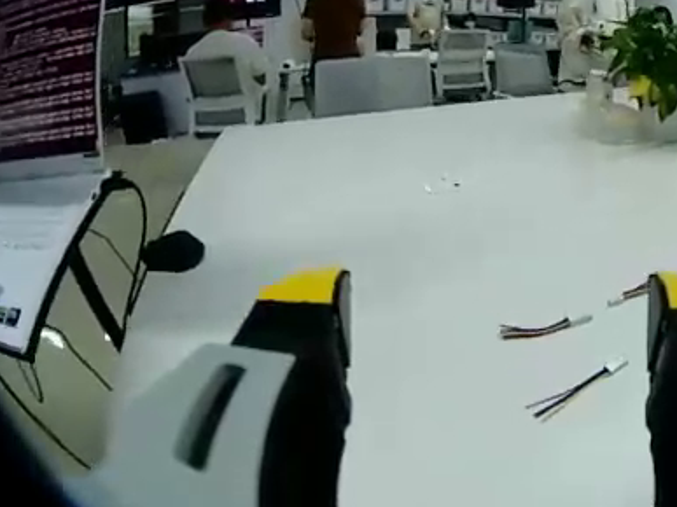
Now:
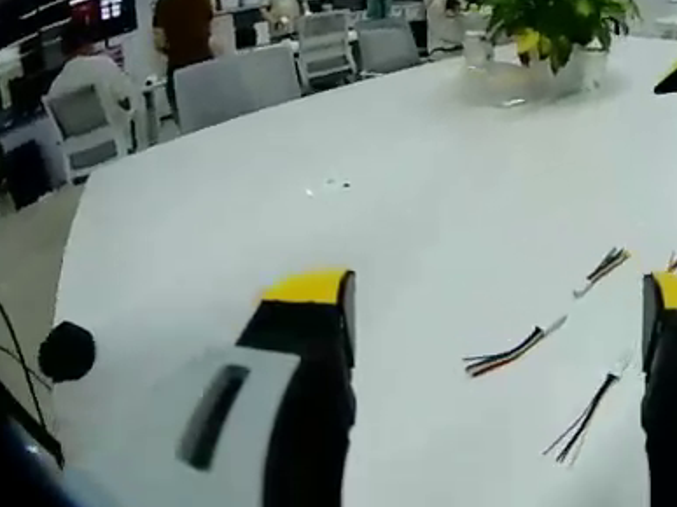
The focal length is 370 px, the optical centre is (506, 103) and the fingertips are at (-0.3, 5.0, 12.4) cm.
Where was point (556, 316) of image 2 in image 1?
[583, 314]
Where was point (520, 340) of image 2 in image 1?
[549, 323]
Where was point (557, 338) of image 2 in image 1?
[580, 330]
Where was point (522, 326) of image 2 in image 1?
[556, 313]
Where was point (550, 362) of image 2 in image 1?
[566, 345]
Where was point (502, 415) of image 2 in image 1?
[516, 374]
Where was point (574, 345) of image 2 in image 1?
[590, 338]
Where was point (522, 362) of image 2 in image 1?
[546, 339]
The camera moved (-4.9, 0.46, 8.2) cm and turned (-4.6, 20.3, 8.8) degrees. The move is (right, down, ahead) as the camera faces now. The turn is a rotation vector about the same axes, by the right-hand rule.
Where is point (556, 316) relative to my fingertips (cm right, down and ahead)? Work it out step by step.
Same point in image 1: (583, 314)
Lens distortion: too large to triangulate
Depth ≈ 26.3 cm
Right of the camera ≈ 4.1 cm
Down from the camera ≈ 17.4 cm
From the fingertips = (right, down, depth) - fingertips = (4.1, 17.4, 26.3) - (-0.3, 5.0, 12.4) = (4.4, 12.4, 13.9) cm
If I closed now, would that point be between the fingertips? no
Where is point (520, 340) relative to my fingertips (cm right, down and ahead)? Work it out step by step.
Same point in image 1: (549, 323)
Lens distortion: too large to triangulate
Depth ≈ 24.1 cm
Right of the camera ≈ 1.1 cm
Down from the camera ≈ 18.2 cm
From the fingertips = (right, down, depth) - fingertips = (1.1, 18.2, 24.1) - (-0.3, 5.0, 12.4) = (1.4, 13.2, 11.7) cm
If I closed now, would that point be between the fingertips? no
